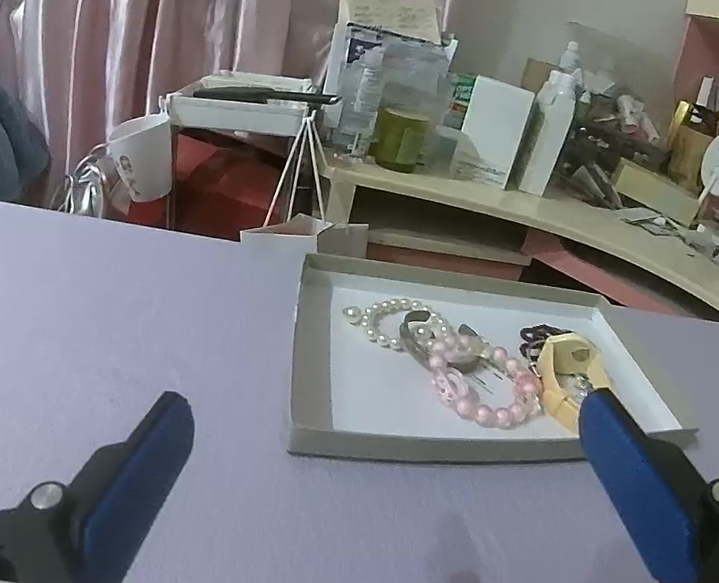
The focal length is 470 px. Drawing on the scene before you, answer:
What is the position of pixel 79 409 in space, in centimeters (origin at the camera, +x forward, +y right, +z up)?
(23.9, -16.8, -7.2)

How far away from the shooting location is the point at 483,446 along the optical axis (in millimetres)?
254

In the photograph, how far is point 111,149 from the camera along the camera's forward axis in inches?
22.31

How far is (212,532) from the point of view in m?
0.20

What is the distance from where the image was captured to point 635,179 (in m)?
0.90

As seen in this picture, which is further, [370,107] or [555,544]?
[370,107]

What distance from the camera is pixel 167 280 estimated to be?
14.51 inches

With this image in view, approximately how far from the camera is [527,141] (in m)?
0.82

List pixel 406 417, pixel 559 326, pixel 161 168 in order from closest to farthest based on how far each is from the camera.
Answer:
pixel 406 417 < pixel 559 326 < pixel 161 168

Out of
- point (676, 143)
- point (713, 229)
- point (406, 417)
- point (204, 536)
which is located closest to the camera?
point (204, 536)

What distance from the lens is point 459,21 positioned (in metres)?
0.89

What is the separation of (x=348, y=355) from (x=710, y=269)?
0.80 m

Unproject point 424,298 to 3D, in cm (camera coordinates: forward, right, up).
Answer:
(41.8, 5.8, -0.7)

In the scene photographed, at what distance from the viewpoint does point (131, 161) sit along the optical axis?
57.3 cm

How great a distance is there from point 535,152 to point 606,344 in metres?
0.51

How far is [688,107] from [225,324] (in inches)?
52.37

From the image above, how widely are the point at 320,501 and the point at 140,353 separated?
156mm

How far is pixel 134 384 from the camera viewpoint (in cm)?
26.7

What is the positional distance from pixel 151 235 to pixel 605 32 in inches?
45.82

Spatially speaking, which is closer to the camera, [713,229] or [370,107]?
[370,107]

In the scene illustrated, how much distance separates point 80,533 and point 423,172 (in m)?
0.79

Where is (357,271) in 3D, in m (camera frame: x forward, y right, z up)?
(0.405, -0.001, 0.017)

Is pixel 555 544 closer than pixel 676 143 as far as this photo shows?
Yes
